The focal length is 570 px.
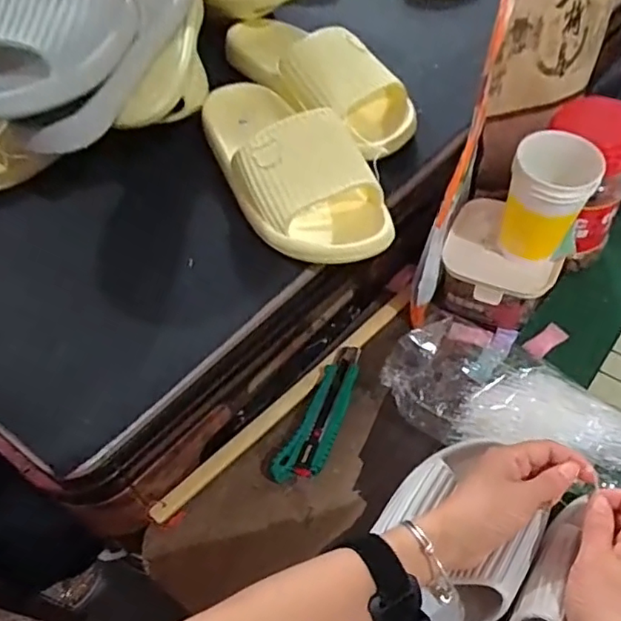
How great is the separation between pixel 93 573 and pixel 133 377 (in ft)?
2.646

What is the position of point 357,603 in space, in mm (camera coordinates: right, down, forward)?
(27, 169, 298)

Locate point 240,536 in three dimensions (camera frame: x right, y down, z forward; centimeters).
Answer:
(-5.7, 18.7, 44.1)

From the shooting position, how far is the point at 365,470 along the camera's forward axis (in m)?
0.478

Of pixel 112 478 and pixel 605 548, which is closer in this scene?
pixel 605 548

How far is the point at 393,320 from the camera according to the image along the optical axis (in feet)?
1.950

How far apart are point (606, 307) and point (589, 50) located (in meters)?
0.245

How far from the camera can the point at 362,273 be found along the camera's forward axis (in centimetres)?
56.6

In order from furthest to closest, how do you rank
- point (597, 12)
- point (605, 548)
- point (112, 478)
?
point (597, 12) → point (112, 478) → point (605, 548)

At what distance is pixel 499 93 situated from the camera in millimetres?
586

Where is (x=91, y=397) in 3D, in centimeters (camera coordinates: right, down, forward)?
(-15.6, 6.8, 42.1)

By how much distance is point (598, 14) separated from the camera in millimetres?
591

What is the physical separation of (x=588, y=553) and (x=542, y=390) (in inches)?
6.24

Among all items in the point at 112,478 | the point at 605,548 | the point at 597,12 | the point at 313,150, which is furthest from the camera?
the point at 597,12

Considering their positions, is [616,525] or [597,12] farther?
[597,12]

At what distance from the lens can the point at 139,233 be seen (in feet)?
1.790

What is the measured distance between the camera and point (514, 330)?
22.40 inches

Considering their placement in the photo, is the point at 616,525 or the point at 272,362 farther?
the point at 272,362

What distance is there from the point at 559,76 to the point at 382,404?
1.179 feet

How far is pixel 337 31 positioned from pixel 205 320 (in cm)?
32.1

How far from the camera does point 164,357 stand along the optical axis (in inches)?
16.81

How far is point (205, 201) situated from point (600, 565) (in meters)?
0.437

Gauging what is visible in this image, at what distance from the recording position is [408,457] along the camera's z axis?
0.483m
